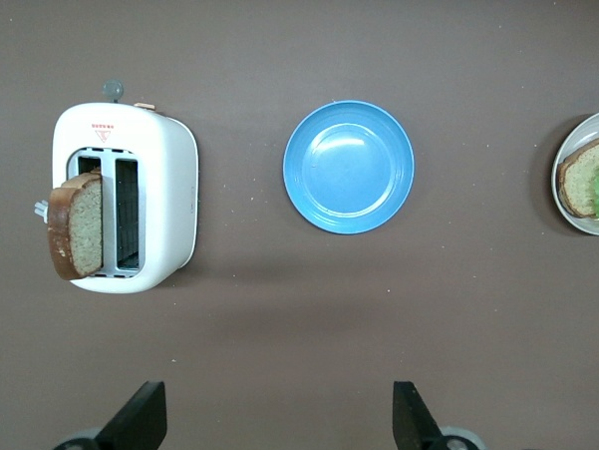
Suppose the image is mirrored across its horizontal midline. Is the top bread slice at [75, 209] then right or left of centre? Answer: left
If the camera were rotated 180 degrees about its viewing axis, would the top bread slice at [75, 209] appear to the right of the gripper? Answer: yes
